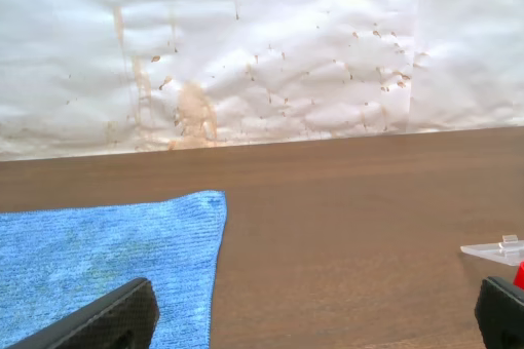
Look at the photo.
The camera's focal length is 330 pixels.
Q1. Tell me the along-axis distance from the gripper's tips to the cloth at [67, 253]. No need to be exact.
A1. 197 millimeters along the approach axis.

